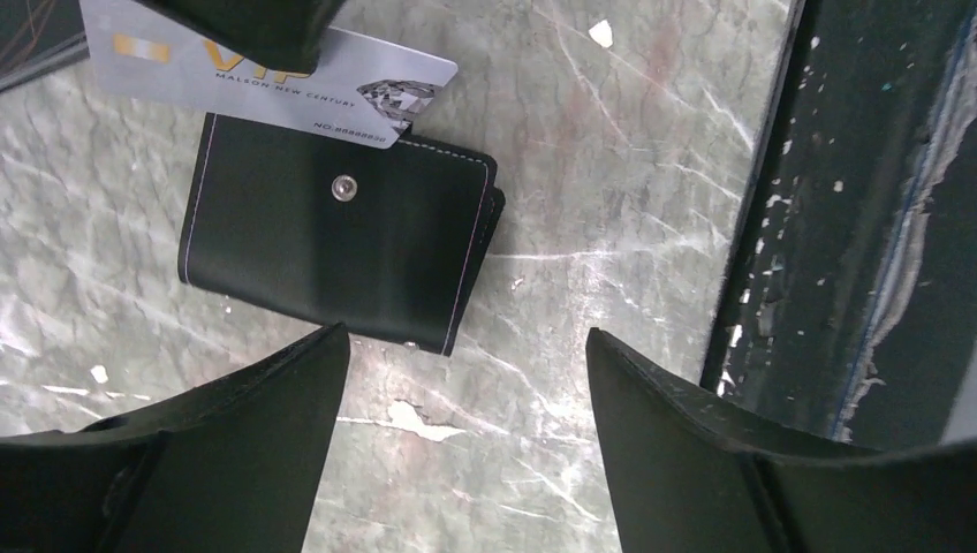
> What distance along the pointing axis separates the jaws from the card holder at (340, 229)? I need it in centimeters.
Close to 4.9 centimeters.
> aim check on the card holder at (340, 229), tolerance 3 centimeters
nope
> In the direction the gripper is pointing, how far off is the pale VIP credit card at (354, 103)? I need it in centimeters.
5.6 centimeters more.
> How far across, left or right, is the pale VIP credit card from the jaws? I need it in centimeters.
Best guess: 3.5 centimeters left.
